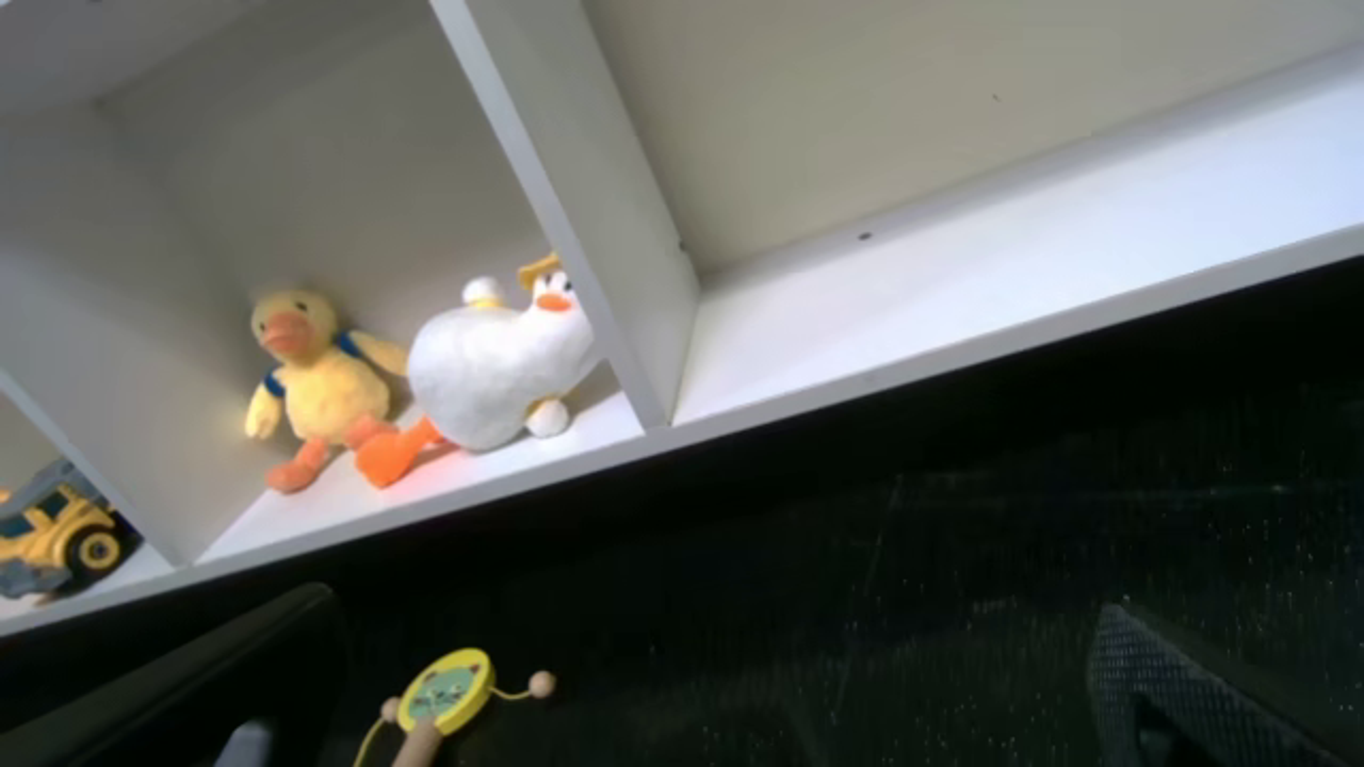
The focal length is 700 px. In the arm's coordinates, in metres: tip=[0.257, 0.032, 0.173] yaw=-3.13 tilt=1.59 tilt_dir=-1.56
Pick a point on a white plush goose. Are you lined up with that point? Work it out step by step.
White plush goose: at (495, 363)
Where the gripper would land if it went straight down: below the image
Offset right in the image ≈ -0.116 m
Offset up in the image ≈ 0.240 m
Image right, in the arm's axes = (cos(yaw), sin(yaw)) = (cos(-3.13), sin(-3.13)) = (-1.000, -0.012)
Image up, in the arm's axes = (-sin(yaw), cos(yaw)) = (0.012, -1.000)
Move = offset right × image right + offset up × image up = -0.116 × (-1.000, -0.012) + 0.240 × (0.012, -1.000) = (0.119, -0.239) m
Goal = tip + move = (0.257, 0.032) + (0.119, -0.239) = (0.376, -0.207) m
Distance to move = √(0.119² + (-0.239)²) = 0.267 m
Lined up (within 0.02 m)? 0.267 ≥ 0.02, so no
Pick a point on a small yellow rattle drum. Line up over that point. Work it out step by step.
Small yellow rattle drum: at (444, 699)
Where the gripper would land if it went straight down: below the image
Offset right in the image ≈ -0.194 m
Offset up in the image ≈ 0.158 m
Image right, in the arm's axes = (cos(yaw), sin(yaw)) = (cos(-3.13), sin(-3.13)) = (-1.000, -0.012)
Image up, in the arm's axes = (-sin(yaw), cos(yaw)) = (0.012, -1.000)
Move = offset right × image right + offset up × image up = -0.194 × (-1.000, -0.012) + 0.158 × (0.012, -1.000) = (0.196, -0.156) m
Goal = tip + move = (0.257, 0.032) + (0.196, -0.156) = (0.453, -0.124) m
Distance to move = √(0.196² + (-0.156)²) = 0.251 m
Lined up before moving (within 0.02 m)? 0.251 ≥ 0.02, so no
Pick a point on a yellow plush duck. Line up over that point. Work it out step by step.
Yellow plush duck: at (322, 384)
Where the gripper would land if it went straight down: below the image
Offset right in the image ≈ -0.267 m
Offset up in the image ≈ 0.324 m
Image right, in the arm's axes = (cos(yaw), sin(yaw)) = (cos(-3.13), sin(-3.13)) = (-1.000, -0.012)
Image up, in the arm's axes = (-sin(yaw), cos(yaw)) = (0.012, -1.000)
Move = offset right × image right + offset up × image up = -0.267 × (-1.000, -0.012) + 0.324 × (0.012, -1.000) = (0.271, -0.321) m
Goal = tip + move = (0.257, 0.032) + (0.271, -0.321) = (0.528, -0.289) m
Distance to move = √(0.271² + (-0.321)²) = 0.420 m
Lined up before moving (within 0.02 m)? 0.420 ≥ 0.02, so no
